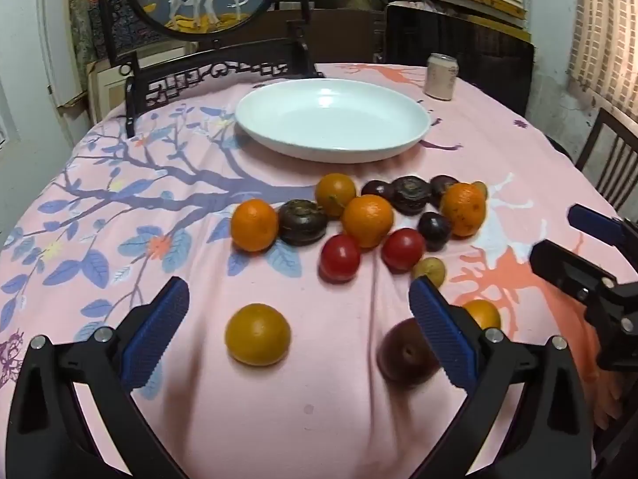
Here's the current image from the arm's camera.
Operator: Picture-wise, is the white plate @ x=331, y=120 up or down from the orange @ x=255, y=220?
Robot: up
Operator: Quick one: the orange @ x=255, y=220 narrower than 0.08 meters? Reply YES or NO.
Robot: YES
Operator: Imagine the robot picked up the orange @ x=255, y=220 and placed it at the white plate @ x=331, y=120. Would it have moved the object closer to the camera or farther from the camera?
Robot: farther
